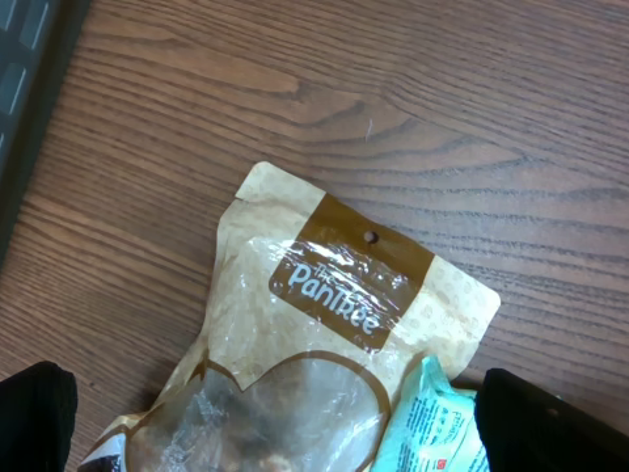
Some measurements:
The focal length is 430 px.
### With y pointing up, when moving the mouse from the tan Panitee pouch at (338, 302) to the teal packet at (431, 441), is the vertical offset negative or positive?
Negative.

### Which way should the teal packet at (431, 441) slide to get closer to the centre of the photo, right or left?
Left.

